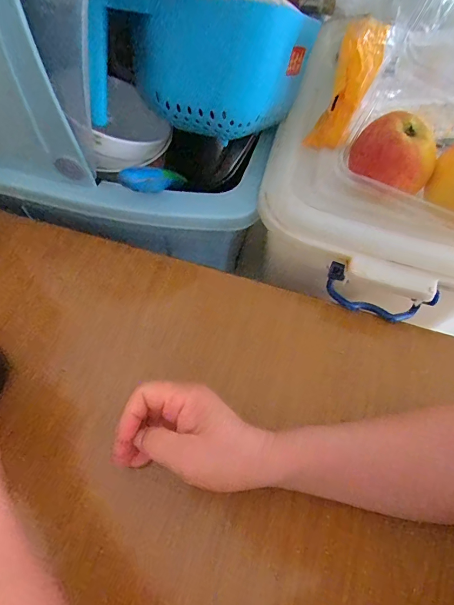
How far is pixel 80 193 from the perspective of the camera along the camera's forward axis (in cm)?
39.3

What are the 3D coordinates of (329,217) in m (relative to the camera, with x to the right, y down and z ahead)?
(0.092, -0.076, 0.353)

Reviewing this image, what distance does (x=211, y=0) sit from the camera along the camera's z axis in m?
0.303

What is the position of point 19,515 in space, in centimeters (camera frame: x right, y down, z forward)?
(-12.3, 12.6, 23.2)

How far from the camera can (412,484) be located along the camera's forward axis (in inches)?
11.62

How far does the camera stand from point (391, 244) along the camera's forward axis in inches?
13.69

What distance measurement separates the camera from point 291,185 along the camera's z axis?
377 millimetres

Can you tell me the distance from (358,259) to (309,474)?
188mm

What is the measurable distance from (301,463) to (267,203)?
0.232 meters

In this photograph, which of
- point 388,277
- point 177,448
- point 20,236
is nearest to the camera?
point 177,448

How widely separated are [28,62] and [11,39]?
0.053 ft

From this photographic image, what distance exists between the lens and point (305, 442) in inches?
11.60

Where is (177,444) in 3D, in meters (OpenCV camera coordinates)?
(-0.034, 0.098, 0.272)

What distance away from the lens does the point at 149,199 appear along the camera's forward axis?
15.38 inches

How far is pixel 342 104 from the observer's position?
1.183 ft

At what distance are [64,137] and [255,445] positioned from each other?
304mm

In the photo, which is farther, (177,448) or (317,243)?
(317,243)

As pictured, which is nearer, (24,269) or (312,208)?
(312,208)

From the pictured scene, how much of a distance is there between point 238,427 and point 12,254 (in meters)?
0.318

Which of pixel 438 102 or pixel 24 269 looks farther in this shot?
pixel 24 269

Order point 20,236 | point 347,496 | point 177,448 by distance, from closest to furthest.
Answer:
point 177,448 → point 347,496 → point 20,236

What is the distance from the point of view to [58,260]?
0.429 meters

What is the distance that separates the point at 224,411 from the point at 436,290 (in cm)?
21.5
